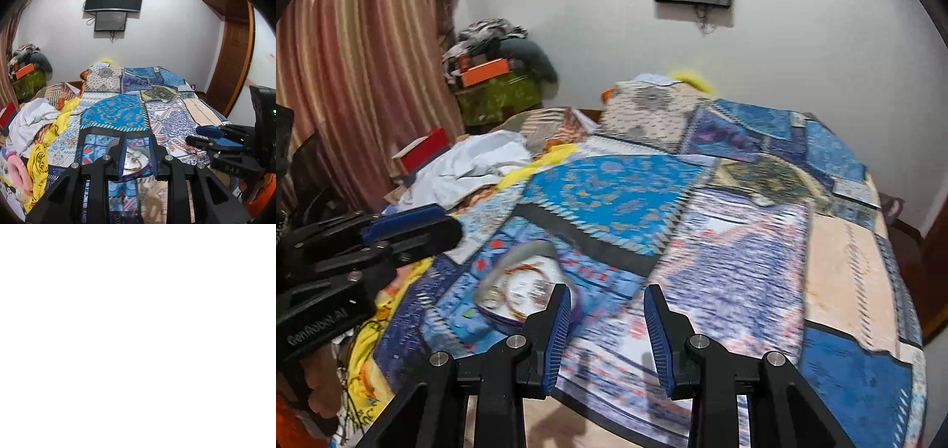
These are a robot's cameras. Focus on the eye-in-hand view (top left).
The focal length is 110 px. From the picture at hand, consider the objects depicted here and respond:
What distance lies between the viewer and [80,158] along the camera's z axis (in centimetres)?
21.5

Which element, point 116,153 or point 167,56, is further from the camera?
point 167,56

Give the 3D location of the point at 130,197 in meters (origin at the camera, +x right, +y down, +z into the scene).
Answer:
(-0.015, 0.165, 0.154)

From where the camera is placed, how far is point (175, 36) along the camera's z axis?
1.26 metres

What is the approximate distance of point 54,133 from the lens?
1.102 feet

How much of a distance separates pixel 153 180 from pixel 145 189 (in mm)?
25

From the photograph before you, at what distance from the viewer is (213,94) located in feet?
5.99

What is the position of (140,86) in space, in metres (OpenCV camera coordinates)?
(0.013, -0.163, 0.703)

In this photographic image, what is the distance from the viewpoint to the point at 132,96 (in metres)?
0.52

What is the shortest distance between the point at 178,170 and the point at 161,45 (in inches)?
65.52

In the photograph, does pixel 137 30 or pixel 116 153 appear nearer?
pixel 116 153

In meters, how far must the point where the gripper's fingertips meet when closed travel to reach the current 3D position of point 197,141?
0.09

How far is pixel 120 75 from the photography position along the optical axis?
669mm

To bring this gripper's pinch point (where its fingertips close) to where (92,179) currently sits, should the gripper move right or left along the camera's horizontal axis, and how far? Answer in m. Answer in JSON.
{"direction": "left", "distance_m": 0.030}

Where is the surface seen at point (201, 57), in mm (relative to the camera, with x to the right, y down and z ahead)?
(1205, -1014, 1564)

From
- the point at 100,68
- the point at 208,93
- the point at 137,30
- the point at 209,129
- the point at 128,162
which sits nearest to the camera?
the point at 209,129

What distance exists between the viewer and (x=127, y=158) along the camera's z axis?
21.3 centimetres

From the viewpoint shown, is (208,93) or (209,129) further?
(208,93)

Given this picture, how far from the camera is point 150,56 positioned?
142.8cm

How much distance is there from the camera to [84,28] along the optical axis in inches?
37.00

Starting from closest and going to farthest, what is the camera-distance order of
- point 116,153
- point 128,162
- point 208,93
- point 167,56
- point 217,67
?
point 116,153
point 128,162
point 167,56
point 217,67
point 208,93

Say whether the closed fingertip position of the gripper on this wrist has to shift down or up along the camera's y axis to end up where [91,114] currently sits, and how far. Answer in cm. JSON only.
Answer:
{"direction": "up", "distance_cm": 2.3}

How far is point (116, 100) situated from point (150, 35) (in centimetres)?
131.7

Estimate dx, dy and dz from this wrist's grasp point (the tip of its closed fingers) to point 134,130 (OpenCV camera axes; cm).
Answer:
(-1.2, 2.4, 18.8)

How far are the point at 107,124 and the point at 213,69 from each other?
2.41m

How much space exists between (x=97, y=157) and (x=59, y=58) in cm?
159.3

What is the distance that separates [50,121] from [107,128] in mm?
455
